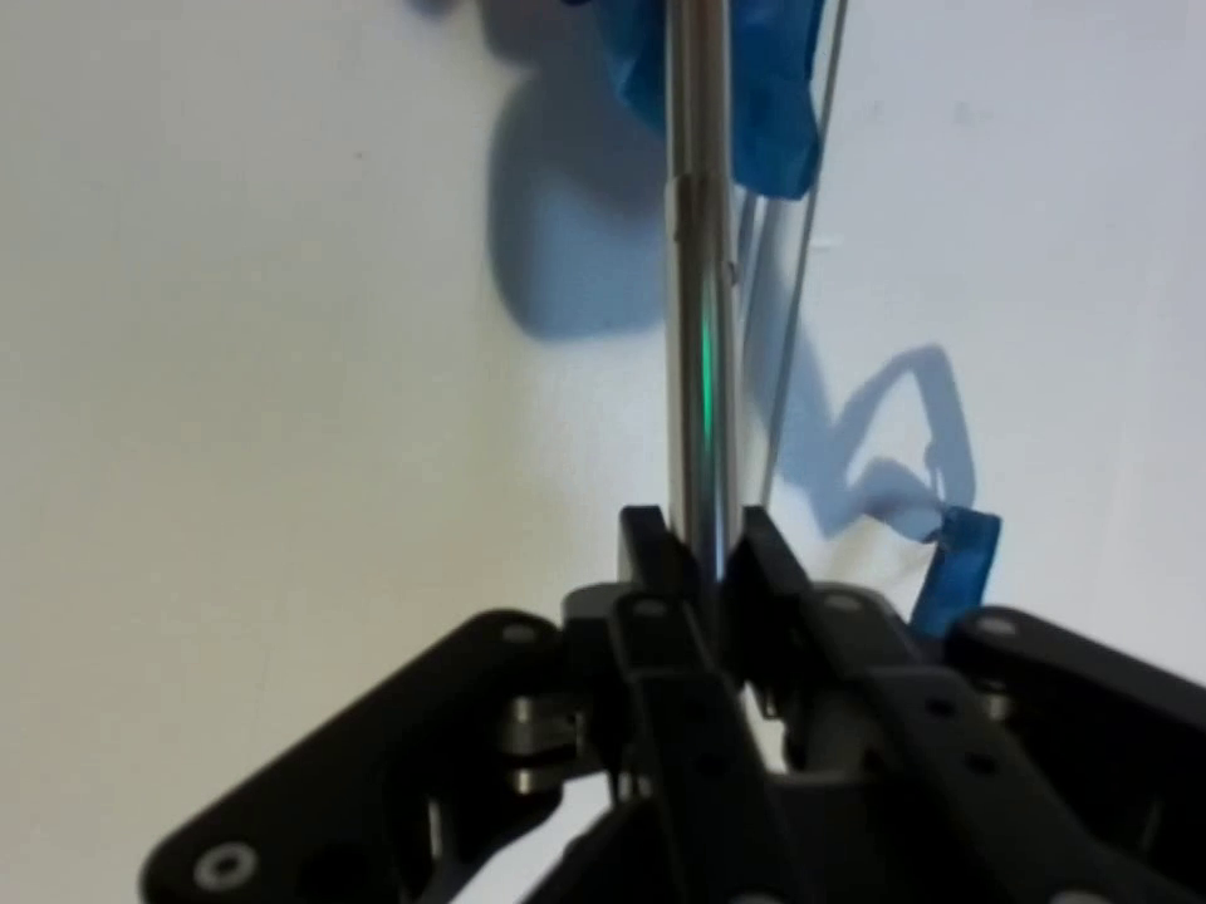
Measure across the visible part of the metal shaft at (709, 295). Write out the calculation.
Real span ≈ 1.1 cm
Edge pixels: (668, 296), (733, 295)
Span in the image = √((733 - 668)² + (296 - 295)²) = 65 px
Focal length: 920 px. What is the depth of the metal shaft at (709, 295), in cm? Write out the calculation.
Distance = focal length · real span / span in the image = 920 · 1.1 / 65 = 15.6 cm
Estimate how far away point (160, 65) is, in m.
0.21
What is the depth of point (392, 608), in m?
0.24
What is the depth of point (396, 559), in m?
0.24
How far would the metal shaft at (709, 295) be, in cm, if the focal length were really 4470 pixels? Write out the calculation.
Distance = focal length · real span / span in the image = 4470 · 1.1 / 65 = 75.6 cm
